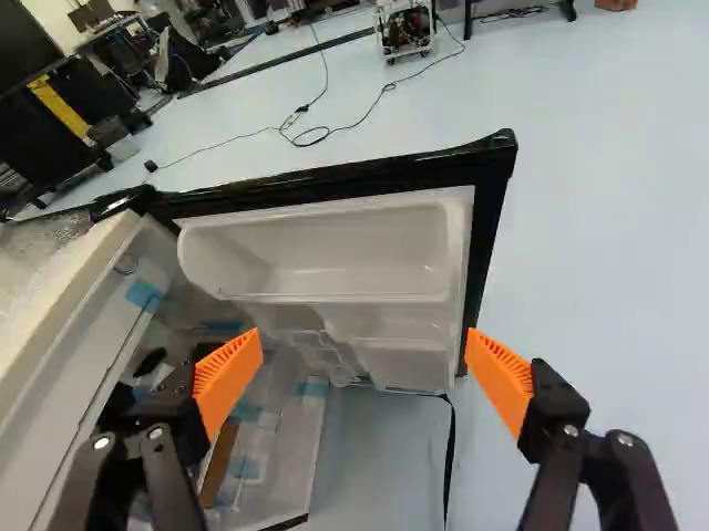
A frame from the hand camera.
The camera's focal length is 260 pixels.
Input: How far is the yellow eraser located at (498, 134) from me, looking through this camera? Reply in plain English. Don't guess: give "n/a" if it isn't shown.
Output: n/a
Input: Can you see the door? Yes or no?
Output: yes
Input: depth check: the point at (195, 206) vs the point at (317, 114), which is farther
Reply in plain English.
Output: The point at (317, 114), I'd say.
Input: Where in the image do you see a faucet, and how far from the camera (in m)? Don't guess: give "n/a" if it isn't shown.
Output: n/a
